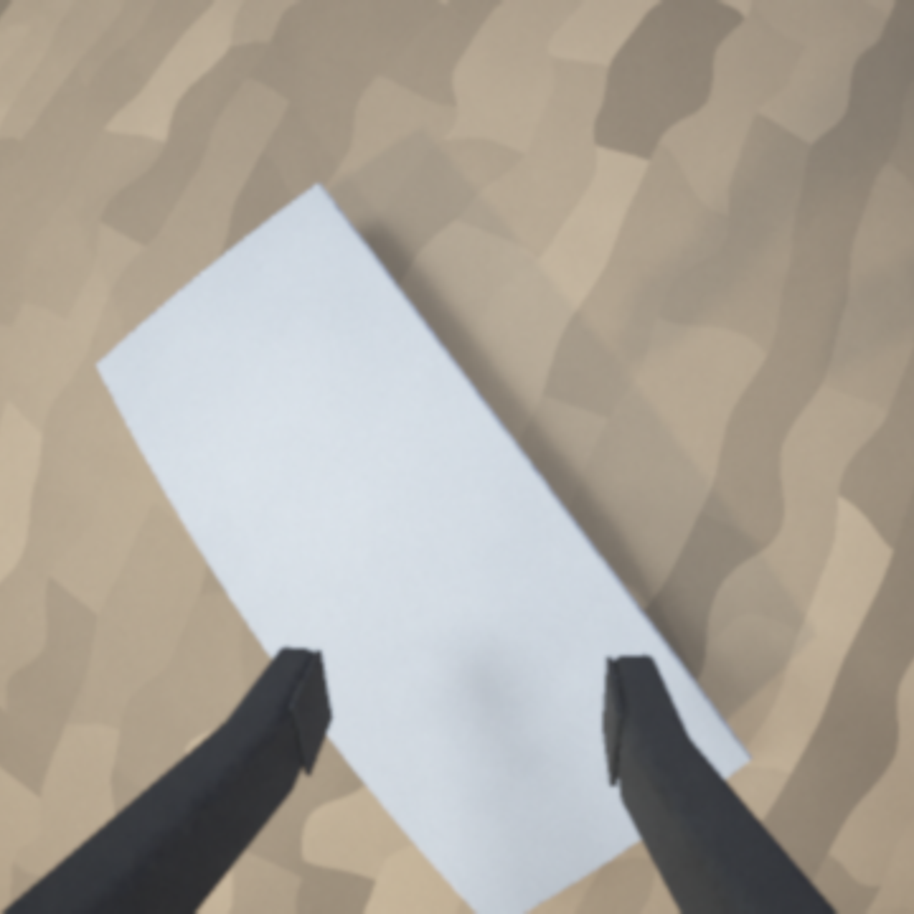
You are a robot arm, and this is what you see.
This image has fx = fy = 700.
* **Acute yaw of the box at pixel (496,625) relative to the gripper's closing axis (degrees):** 53
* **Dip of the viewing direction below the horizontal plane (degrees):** 81
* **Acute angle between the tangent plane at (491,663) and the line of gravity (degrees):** 90
